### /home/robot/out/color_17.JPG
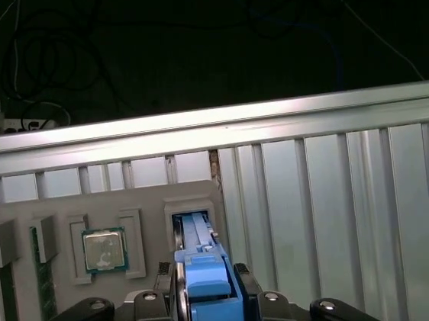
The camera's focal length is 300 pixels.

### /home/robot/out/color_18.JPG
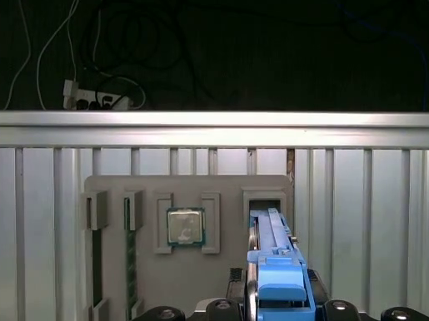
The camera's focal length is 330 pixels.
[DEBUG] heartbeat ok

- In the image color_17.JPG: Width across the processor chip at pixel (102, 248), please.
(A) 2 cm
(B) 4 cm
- (B)
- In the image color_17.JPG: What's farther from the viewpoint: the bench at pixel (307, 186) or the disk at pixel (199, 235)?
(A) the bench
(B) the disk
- (A)
